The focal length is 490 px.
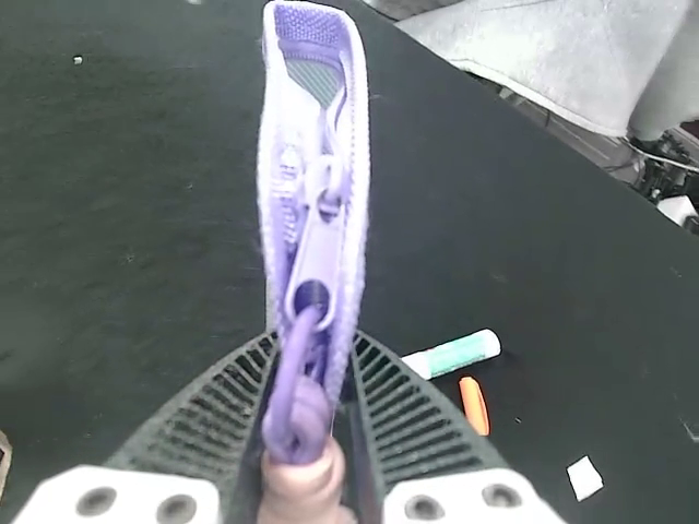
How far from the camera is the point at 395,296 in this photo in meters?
0.39

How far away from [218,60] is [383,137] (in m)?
0.17

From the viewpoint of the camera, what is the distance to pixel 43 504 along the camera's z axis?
0.237 feet

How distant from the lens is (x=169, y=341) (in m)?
0.34

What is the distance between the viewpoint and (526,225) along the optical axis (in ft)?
1.43

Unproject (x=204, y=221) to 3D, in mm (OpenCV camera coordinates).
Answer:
(-108, -27, 386)

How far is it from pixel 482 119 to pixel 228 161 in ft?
0.80

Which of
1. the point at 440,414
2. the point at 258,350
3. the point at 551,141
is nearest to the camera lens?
the point at 440,414

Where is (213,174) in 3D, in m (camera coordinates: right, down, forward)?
(-0.106, -0.067, 0.405)

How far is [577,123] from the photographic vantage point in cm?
59.4

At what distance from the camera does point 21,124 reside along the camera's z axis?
1.298 ft

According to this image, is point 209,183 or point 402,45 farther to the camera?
point 402,45

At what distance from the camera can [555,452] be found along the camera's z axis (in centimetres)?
35.7

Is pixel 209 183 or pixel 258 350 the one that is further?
pixel 209 183

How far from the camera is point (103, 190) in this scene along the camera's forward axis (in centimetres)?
38.3

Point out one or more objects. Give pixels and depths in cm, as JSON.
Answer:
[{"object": "black bench", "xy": [108, 164], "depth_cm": 39.3}]

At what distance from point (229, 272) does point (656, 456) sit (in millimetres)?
346

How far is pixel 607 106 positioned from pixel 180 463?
639 mm
